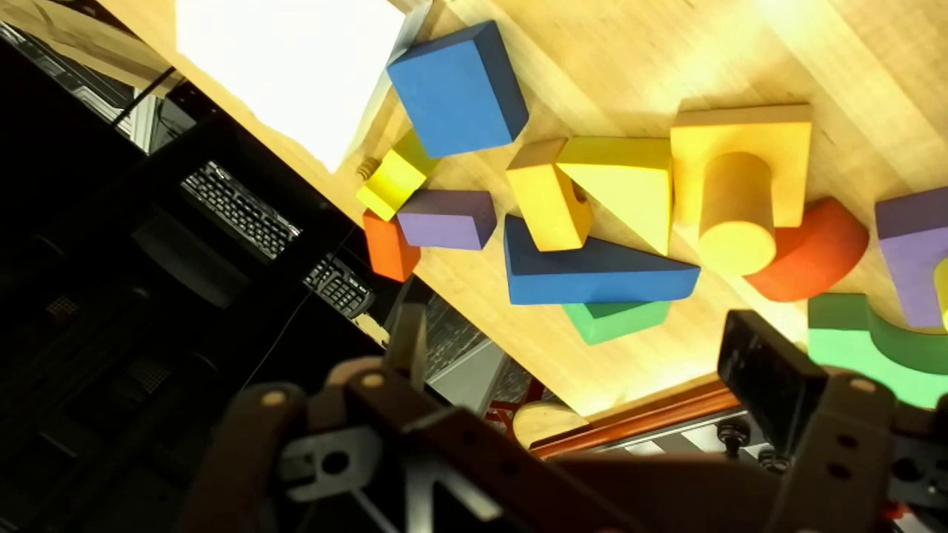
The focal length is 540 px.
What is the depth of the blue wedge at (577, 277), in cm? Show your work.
True span ≈ 14.0 cm
Edge pixels: (505, 258), (667, 301)
Span in pixels = √((667 - 505)² + (301 - 258)²) = 168 px
Distance = focal length · true span / span in pixels = 540 · 14.0 / 168 = 45.0 cm
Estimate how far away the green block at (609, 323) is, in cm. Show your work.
True span ≈ 8.1 cm
Edge pixels: (573, 325), (662, 322)
Span in pixels = √((662 - 573)² + (325 - 322)²) = 89 px
Distance = focal length · true span / span in pixels = 540 · 8.1 / 89 = 49.1 cm
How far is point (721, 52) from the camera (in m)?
0.319
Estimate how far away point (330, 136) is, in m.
0.447
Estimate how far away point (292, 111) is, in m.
0.447
